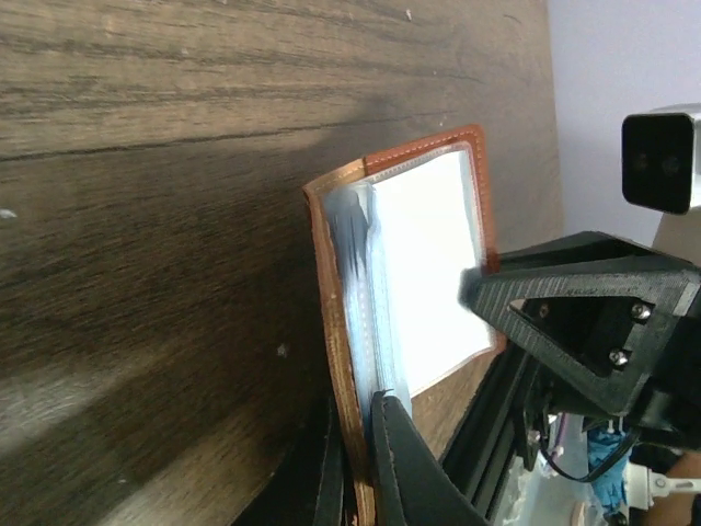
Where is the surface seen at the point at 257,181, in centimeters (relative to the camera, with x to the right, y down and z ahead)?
(-2.8, -2.5, 12.6)

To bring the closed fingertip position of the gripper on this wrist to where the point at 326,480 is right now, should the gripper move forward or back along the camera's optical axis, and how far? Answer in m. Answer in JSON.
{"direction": "back", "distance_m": 0.031}

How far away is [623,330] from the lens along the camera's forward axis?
0.558ft

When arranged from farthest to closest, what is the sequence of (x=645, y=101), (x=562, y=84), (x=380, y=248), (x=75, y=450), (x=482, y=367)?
(x=562, y=84), (x=645, y=101), (x=482, y=367), (x=380, y=248), (x=75, y=450)

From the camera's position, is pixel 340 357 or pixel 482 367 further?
pixel 482 367

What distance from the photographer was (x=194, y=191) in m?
0.108

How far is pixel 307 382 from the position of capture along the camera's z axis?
142 mm

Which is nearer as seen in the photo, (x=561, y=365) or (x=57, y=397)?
(x=57, y=397)

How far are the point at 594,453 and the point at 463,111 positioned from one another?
2.351ft

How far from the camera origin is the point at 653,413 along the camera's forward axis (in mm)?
170

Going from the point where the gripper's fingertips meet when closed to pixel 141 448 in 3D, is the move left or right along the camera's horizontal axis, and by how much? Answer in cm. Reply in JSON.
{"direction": "left", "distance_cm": 4.8}

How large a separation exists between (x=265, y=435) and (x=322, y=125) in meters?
0.104

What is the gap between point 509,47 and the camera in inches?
14.77

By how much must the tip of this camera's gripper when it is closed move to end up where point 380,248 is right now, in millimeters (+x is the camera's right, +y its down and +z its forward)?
(6, -40, 19)

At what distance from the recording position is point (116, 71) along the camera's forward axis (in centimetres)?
9.2

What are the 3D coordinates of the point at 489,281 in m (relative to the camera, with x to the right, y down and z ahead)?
(0.054, 0.006, 0.173)

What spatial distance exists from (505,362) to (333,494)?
0.995ft

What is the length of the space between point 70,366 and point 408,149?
0.385 ft

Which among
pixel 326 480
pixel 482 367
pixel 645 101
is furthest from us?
pixel 645 101

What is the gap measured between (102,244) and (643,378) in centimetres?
19.2

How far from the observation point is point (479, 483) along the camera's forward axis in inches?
11.15

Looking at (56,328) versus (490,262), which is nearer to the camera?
(56,328)

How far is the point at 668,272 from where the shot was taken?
158 millimetres

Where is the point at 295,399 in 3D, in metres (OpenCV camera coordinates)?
(-0.019, 0.042, 0.137)

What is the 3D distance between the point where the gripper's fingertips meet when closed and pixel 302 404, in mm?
50

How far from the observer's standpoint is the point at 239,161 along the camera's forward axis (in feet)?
0.394
